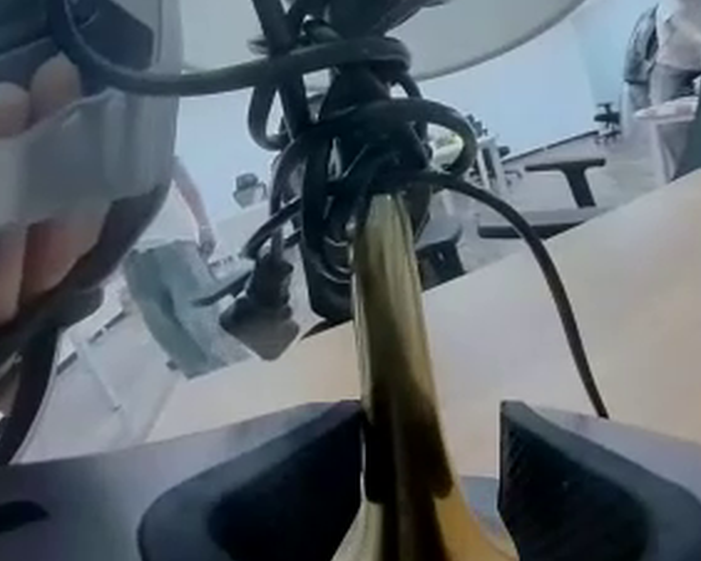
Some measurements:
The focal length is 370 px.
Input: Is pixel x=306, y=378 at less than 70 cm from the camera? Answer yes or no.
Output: Yes.
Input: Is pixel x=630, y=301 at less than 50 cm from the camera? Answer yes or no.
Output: Yes.
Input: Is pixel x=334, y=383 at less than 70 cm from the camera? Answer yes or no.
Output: Yes.
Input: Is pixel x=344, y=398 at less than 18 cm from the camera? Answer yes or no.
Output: No.
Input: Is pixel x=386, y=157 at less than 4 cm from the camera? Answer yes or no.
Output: No.
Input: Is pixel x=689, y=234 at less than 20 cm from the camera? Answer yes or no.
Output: No.
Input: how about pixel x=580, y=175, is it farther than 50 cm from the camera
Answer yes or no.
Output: Yes.
